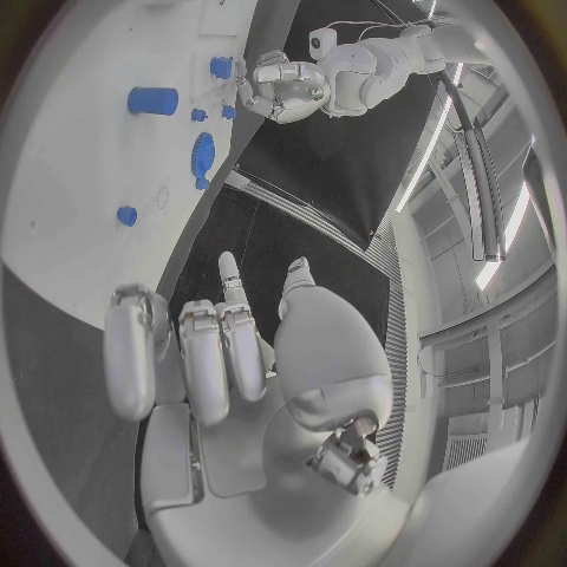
Question: Looking at this photo, would you say the spot at pixel (275, 253) is nearer to the camera than the spot at pixel (151, 254)? Return a boolean.
Answer: False

Question: Relative to the spot at pixel (203, 143), how far back does the spot at pixel (275, 154) sit?
Answer: About 28.8 in

Question: Camera-to-spot at pixel (275, 251) range?
Answer: About 35.9 in

Question: Give the depth of the spot at pixel (230, 197) relative to the camera.
Answer: About 34.7 in

Question: camera to the spot at pixel (149, 258) distance pls
Answer: About 6.8 in

Question: Calculate the distance from the spot at pixel (230, 197) to the spot at pixel (275, 253).
Answer: About 15.1 in

Question: distance between the spot at pixel (151, 254) and the spot at pixel (275, 251)?
Answer: About 30.0 in

